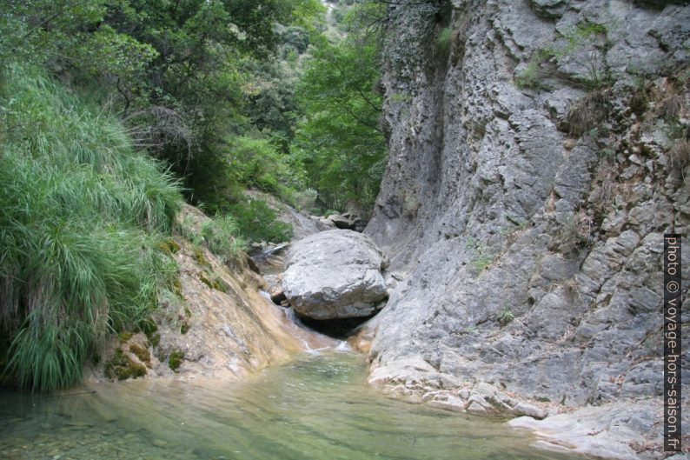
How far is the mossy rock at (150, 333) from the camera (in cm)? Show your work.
Edges: (143, 318), (157, 346)
Actual size ~ 35.6 cm
Apparent size = sqrt((157 - 143)**2 + (346 - 318)**2) = 31 px
Focal length ~ 530 px
Distance from the camera = focal length * actual size / apparent size = 530 * 35.6 / 31 = 608.6 cm
